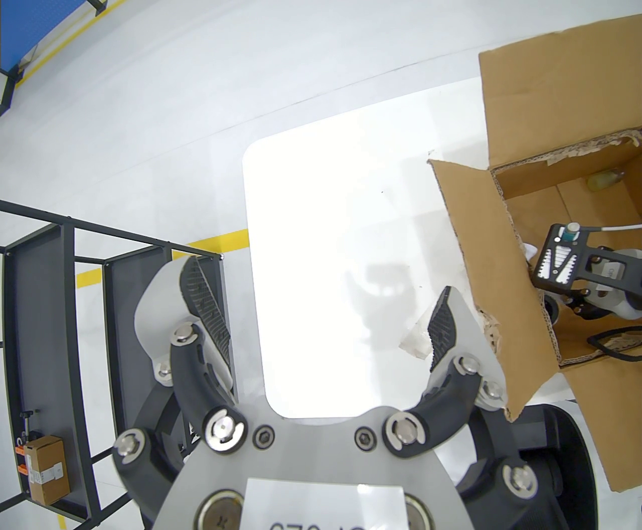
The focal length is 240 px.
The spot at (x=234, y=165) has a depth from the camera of 128 cm.
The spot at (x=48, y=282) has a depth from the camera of 62 cm.
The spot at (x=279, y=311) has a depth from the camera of 48 cm.
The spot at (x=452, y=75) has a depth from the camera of 105 cm.
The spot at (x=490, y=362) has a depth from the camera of 9 cm.
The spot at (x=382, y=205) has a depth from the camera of 46 cm.
